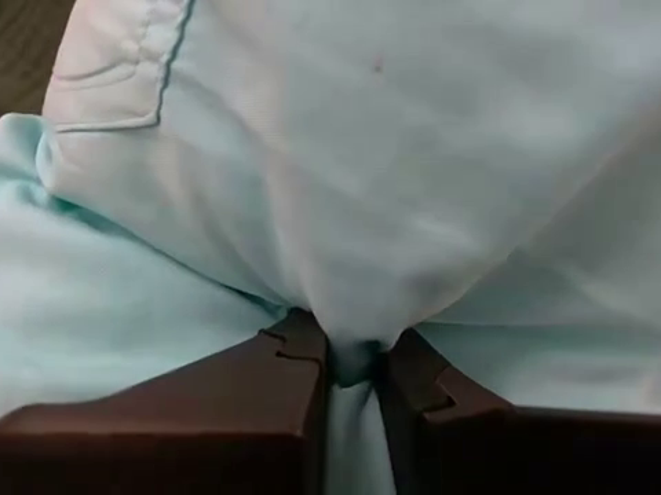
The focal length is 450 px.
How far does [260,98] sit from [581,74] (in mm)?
62

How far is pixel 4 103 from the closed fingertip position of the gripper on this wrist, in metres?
0.190

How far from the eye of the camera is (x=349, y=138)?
9.0cm

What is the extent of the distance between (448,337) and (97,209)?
89 millimetres

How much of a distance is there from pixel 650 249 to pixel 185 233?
0.102 metres

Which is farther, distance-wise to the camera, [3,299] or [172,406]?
[3,299]

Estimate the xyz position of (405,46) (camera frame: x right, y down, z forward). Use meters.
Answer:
(0.014, -0.038, 0.087)

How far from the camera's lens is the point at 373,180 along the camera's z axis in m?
0.091

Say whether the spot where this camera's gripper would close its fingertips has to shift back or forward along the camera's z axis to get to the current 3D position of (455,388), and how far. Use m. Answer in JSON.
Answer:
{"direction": "back", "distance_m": 0.042}

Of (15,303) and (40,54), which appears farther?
(40,54)

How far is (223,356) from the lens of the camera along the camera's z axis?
7.0cm

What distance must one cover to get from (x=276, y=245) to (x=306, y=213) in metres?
0.011

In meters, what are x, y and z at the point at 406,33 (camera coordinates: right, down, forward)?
(0.014, -0.041, 0.086)

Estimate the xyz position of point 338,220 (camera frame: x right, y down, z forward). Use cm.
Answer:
(0.1, -0.5, 9.2)

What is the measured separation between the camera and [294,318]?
0.097 metres

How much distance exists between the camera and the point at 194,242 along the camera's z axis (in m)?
0.101

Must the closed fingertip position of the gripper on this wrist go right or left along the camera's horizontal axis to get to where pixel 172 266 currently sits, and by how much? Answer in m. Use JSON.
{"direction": "left", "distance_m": 0.038}

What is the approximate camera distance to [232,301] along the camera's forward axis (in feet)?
0.347

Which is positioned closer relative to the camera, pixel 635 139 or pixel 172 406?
pixel 172 406

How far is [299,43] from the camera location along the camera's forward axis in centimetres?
8.8

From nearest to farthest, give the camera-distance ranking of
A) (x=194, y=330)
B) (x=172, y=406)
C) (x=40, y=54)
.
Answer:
(x=172, y=406) → (x=194, y=330) → (x=40, y=54)

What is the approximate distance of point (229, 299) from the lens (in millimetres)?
106

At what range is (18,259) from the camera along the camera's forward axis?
101 mm

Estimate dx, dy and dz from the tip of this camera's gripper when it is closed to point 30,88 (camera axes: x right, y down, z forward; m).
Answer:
(-0.142, -0.096, 0.088)

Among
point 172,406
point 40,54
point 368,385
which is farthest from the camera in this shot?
point 40,54

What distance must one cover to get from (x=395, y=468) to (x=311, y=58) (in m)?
0.074
